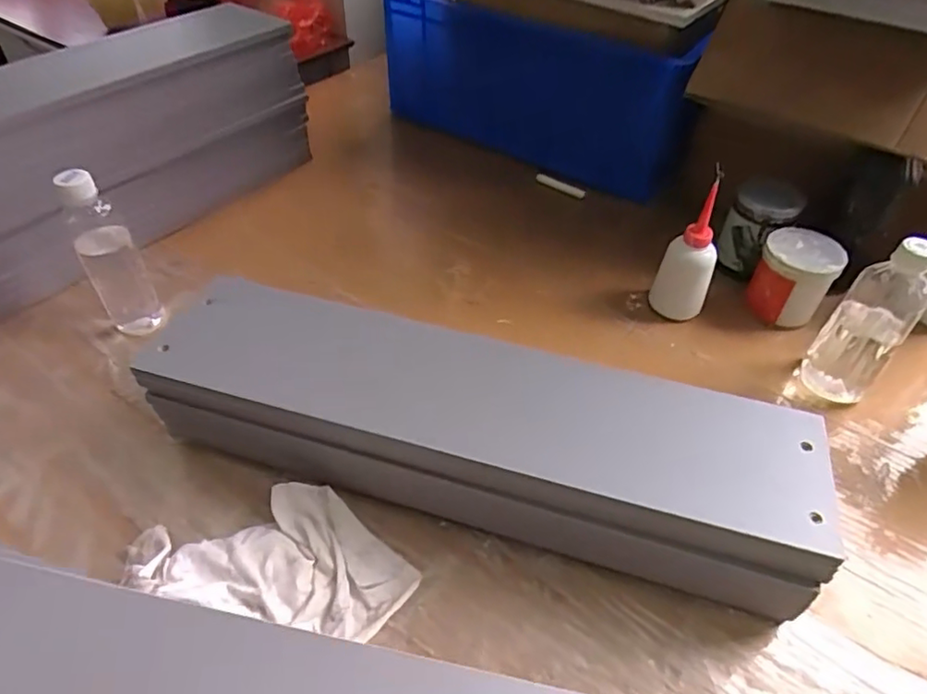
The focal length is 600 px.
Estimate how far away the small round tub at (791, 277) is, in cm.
70.1
